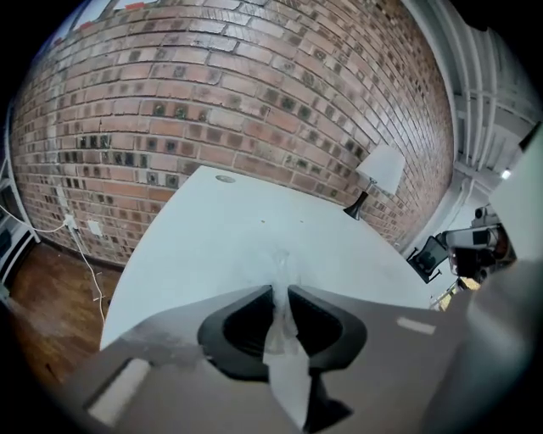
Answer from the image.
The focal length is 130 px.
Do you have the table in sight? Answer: Yes.
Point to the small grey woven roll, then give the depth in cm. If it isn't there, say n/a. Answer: n/a
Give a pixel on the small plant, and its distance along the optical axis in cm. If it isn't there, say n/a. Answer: n/a
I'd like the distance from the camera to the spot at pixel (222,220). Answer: 20.1 centimeters.
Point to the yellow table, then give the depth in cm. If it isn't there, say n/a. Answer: n/a
